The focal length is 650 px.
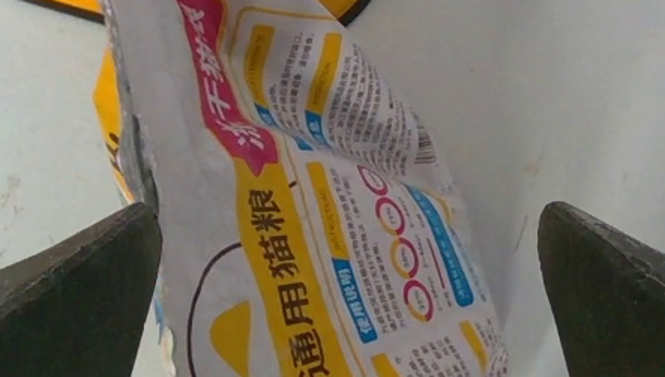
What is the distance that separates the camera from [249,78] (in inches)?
10.94

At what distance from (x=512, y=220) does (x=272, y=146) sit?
0.25m

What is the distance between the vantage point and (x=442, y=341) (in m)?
0.28

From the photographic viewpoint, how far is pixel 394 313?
26.4cm

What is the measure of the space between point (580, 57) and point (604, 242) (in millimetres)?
397

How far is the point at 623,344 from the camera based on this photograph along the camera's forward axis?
0.10 metres

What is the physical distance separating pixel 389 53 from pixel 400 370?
292 millimetres

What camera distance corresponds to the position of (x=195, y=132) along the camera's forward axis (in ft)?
0.71

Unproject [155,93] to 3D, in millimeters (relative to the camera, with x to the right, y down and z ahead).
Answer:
(-56, -30, 203)

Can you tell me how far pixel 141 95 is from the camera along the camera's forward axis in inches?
7.73

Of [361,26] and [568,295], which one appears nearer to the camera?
[568,295]

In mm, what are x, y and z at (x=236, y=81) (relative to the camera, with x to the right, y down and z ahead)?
(-40, -45, 268)

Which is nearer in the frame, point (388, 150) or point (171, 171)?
point (171, 171)

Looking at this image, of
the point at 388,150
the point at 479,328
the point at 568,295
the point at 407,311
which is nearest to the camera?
the point at 568,295

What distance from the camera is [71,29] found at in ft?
1.69

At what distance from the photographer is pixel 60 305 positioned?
4.07 inches

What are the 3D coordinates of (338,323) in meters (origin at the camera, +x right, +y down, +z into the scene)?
(0.002, 0.049, 0.241)

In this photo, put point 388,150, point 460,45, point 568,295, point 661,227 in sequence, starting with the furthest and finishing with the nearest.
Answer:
point 460,45, point 661,227, point 388,150, point 568,295

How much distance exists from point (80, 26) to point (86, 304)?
45.8cm

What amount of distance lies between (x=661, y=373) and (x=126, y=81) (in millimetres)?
159

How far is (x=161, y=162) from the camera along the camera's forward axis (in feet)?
0.63

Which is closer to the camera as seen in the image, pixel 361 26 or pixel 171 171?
pixel 171 171

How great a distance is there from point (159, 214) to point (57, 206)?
33.7 centimetres
